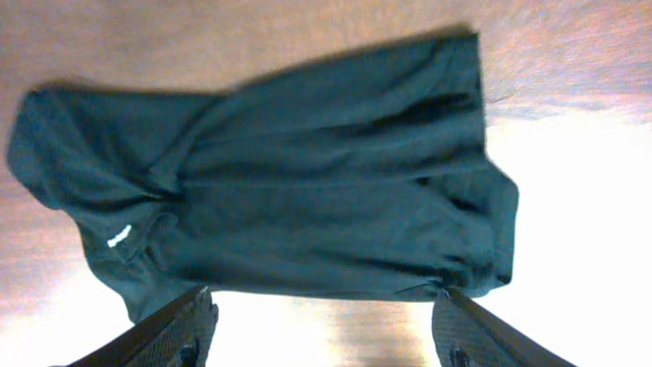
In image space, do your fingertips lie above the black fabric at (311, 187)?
no
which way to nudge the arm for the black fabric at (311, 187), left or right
left
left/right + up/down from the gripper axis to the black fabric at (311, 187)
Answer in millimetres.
left: 15 mm and down: 90 mm
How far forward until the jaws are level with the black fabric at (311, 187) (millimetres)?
269 mm
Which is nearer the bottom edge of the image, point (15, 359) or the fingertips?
point (15, 359)
